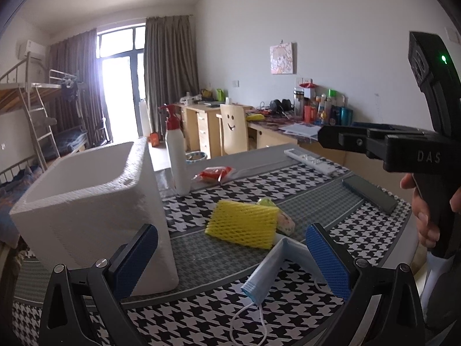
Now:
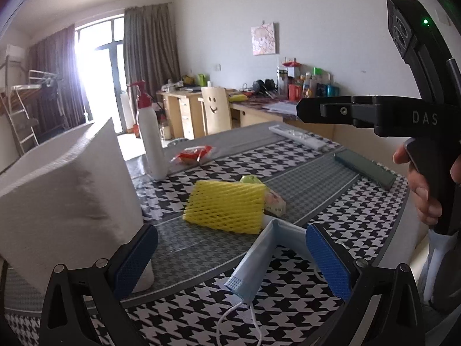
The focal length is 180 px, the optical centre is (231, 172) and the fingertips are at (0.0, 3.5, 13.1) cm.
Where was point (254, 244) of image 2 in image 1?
[267, 256]
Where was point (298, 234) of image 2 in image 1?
[303, 251]
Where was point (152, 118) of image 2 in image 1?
[180, 140]
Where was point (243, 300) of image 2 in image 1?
[254, 302]
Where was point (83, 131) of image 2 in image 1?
[126, 152]
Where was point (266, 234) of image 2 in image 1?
[277, 249]
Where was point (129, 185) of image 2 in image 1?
[159, 200]
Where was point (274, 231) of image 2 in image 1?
[283, 247]
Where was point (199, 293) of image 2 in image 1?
[217, 295]
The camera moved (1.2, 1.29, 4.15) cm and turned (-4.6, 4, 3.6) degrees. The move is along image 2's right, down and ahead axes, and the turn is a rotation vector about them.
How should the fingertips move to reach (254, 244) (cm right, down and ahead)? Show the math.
Same point in image 1: (267, 256)
Lens distortion: small
With the camera's turn undone = (267, 256) rotated by (4.6, -4, -3.6) degrees = (258, 236)
Parallax in y = 236 - 244 = -8 px, too small to triangulate
Depth ≈ 16.6 cm
Right of the camera ≈ 2.3 cm
Down from the camera ≈ 7.0 cm
Offset = (right, down, depth) - fingertips = (2.3, 7.0, 16.6) - (0.0, 3.5, 13.1) = (2.3, 3.5, 3.5) cm
Between the fingers? no
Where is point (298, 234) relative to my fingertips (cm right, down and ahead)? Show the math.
Same point in image 1: (303, 251)
Lens distortion: too large to triangulate
Depth ≈ 17.1 cm
Right of the camera ≈ 7.0 cm
Down from the camera ≈ 6.5 cm
Offset = (right, down, depth) - fingertips = (7.0, 6.5, 17.1) - (0.0, 3.5, 13.1) = (7.0, 3.0, 4.0) cm
Between the fingers? no
